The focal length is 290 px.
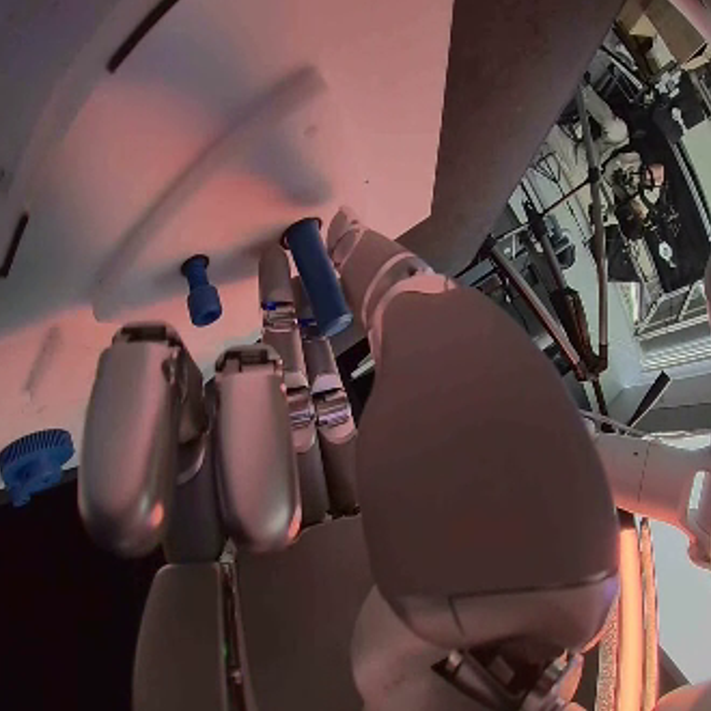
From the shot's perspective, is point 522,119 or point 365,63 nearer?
point 365,63

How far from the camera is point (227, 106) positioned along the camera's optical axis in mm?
65

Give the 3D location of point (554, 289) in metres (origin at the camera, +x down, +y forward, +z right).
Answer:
(-0.133, 0.626, 0.507)

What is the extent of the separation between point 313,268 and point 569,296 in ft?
2.128

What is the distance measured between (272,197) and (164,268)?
4.8 cm

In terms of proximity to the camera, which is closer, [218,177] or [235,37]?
[235,37]

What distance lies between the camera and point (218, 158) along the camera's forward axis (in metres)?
0.076

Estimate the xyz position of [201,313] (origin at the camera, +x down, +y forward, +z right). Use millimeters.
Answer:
(-12, 103, -59)

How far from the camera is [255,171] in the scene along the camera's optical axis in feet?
0.289

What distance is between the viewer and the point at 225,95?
6.2cm

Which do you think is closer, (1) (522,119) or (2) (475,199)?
(1) (522,119)

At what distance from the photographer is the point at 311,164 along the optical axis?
103 millimetres

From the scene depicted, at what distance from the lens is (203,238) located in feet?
0.327

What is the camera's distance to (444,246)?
34.4 centimetres

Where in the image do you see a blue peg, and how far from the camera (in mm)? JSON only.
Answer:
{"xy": [317, 274], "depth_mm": 123}

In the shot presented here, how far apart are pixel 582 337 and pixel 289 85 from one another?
721mm

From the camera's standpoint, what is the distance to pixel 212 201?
0.286 feet

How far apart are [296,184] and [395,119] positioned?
0.157 ft
